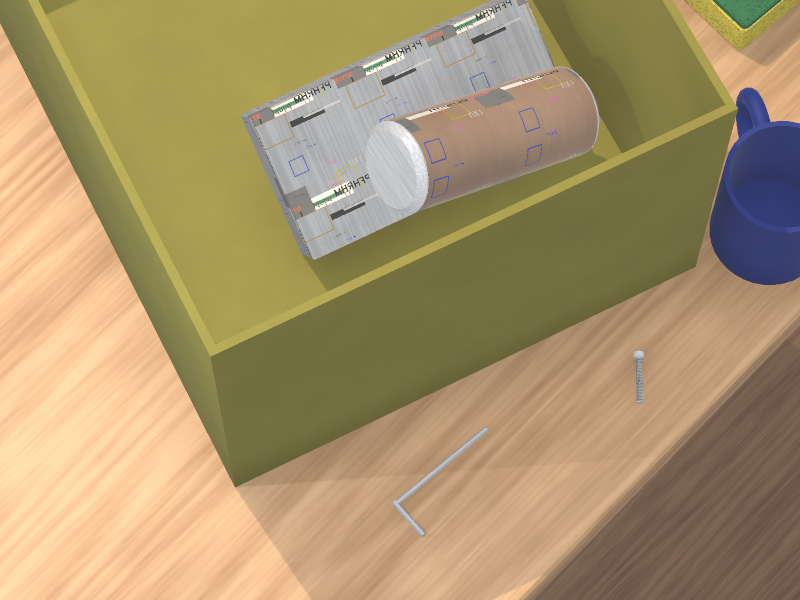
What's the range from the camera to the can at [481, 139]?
It's roughly 1.53 m from the lens.

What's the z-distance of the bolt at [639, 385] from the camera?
Depth: 1.60 m.

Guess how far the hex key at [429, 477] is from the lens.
Looks like 1.58 m.

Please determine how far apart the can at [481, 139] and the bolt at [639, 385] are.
0.18 m or so.

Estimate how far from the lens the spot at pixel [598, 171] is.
It's roughly 1.42 m from the lens.

